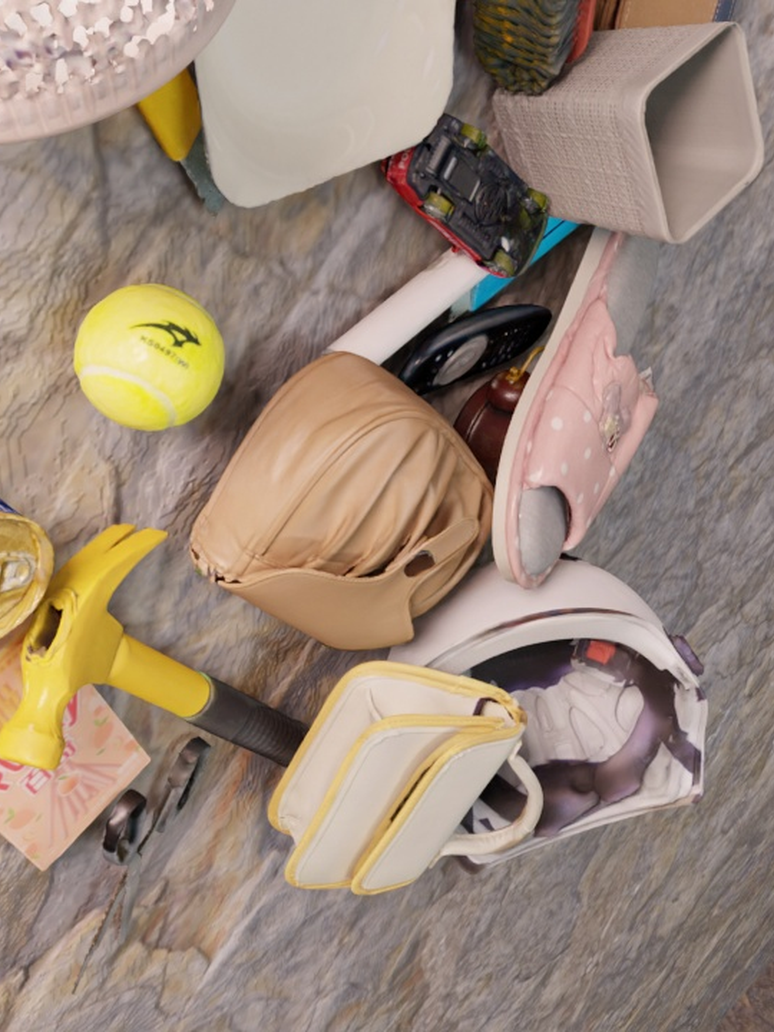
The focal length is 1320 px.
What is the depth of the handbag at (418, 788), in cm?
83.5
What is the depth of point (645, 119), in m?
0.677
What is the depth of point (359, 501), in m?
0.681
